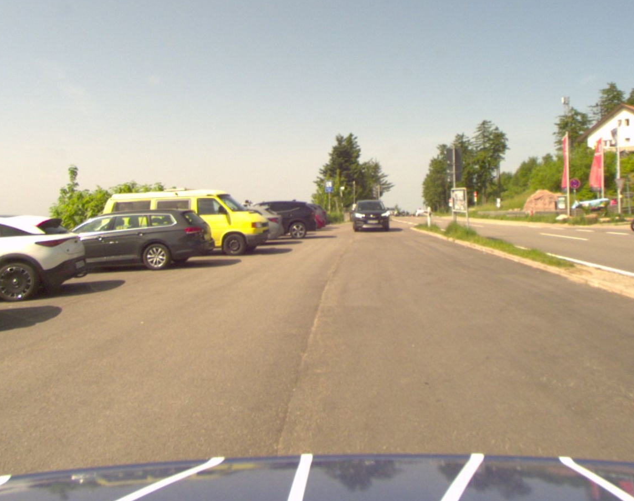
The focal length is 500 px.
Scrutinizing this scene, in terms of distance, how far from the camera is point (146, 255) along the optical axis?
11922 millimetres

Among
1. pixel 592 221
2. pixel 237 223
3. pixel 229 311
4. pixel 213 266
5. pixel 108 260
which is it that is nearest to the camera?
pixel 229 311

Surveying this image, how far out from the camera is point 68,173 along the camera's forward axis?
2270cm

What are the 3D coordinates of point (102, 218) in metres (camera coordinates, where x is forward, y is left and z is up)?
(14.85, 6.37, 1.00)

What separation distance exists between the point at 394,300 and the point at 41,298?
659 centimetres

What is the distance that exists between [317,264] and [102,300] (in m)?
5.56

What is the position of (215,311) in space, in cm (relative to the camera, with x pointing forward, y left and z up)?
(782, 156, -91)

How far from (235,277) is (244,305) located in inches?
117

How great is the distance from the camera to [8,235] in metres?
8.58

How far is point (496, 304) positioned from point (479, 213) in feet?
157

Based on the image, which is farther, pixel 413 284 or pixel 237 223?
pixel 237 223

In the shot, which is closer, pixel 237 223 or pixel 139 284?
pixel 139 284

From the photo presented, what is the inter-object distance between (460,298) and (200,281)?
5.35 m

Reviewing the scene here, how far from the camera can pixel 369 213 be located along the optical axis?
82.6ft

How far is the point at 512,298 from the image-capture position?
8317 millimetres

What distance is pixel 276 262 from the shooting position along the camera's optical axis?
13591 millimetres

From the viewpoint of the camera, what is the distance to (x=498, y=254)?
13.6 m

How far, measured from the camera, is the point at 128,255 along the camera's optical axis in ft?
38.8

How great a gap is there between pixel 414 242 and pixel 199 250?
9.56 meters

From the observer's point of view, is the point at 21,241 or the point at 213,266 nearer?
the point at 21,241

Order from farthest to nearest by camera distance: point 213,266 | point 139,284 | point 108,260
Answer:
point 213,266, point 108,260, point 139,284

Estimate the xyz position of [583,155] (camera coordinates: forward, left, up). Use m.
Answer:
(55.27, -29.23, 10.59)

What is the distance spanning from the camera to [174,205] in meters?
16.3
